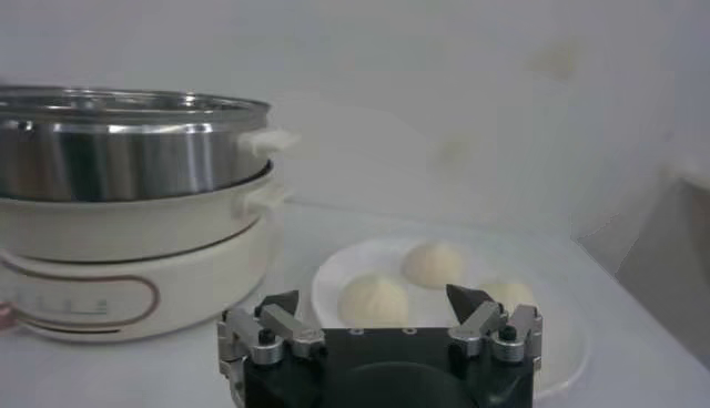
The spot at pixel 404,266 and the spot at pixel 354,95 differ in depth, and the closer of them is the spot at pixel 404,266.
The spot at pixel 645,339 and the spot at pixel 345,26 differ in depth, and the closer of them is the spot at pixel 645,339.
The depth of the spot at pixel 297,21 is 26 inches.
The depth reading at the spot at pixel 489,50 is 24 inches.
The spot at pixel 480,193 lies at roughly 27 inches from the camera.
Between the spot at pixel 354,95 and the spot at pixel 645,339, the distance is 22 inches.
